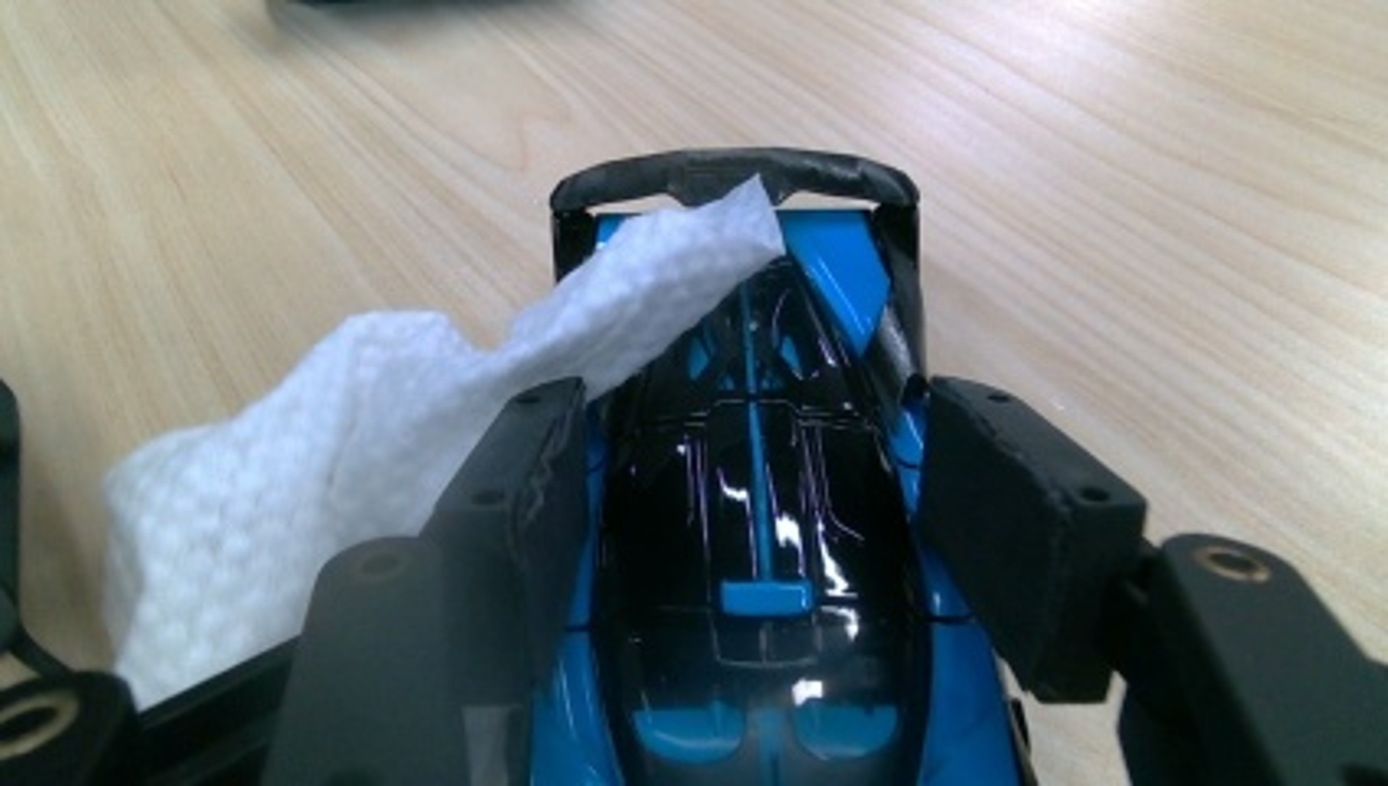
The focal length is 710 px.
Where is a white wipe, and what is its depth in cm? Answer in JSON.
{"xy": [384, 430], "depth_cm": 10.4}
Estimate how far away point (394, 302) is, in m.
0.163
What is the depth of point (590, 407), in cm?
10.3
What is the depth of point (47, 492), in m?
0.139
